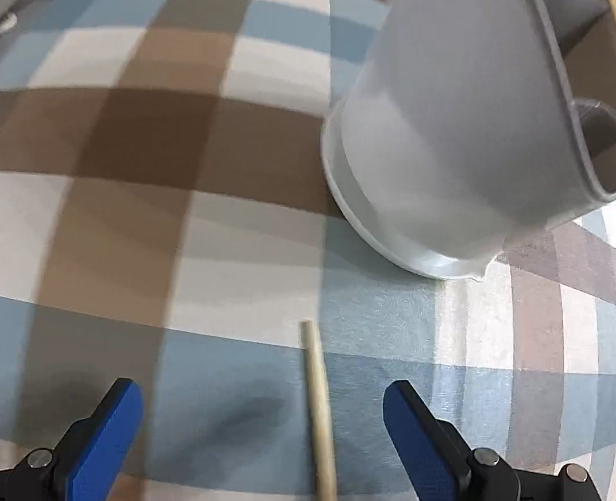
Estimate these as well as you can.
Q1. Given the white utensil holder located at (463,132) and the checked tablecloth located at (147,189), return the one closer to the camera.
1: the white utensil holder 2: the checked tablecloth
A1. 1

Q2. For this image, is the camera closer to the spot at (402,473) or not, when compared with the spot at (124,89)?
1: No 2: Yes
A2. 2

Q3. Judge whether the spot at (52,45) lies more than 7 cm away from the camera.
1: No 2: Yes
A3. 2

